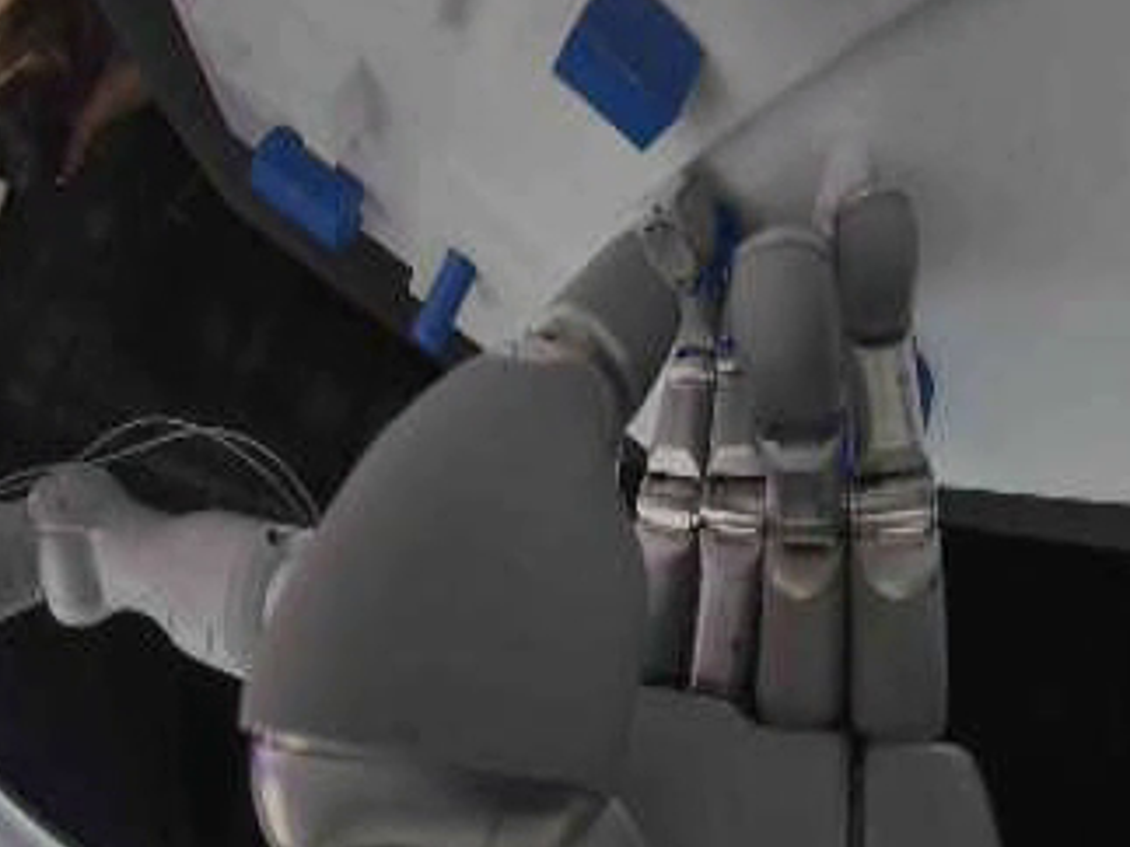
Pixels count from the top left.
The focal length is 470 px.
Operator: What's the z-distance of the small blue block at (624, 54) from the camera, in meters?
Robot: Depth: 0.067 meters.
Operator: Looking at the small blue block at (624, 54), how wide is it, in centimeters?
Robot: Maybe 2.0 centimeters.
